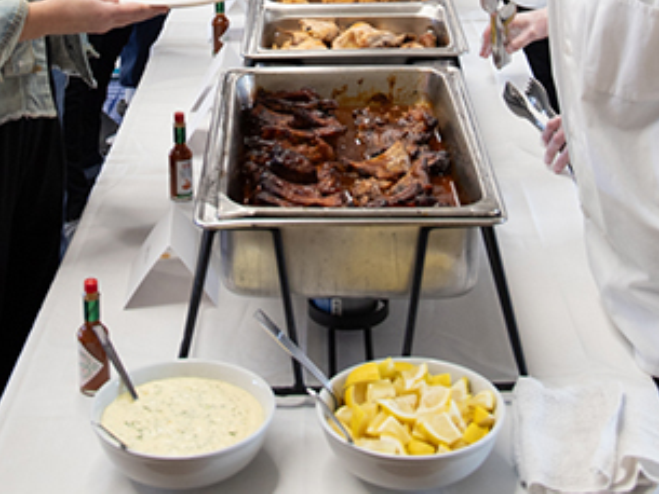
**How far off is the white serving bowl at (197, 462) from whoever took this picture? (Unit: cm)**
190.0 cm.

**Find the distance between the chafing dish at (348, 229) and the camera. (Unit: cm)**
208.6 cm.

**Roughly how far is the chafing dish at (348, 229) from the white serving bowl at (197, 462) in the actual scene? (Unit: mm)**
336 mm.

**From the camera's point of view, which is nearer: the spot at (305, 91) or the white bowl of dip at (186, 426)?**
The white bowl of dip at (186, 426).

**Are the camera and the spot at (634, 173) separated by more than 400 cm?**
No.

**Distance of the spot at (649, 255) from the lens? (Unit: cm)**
212.9 cm.

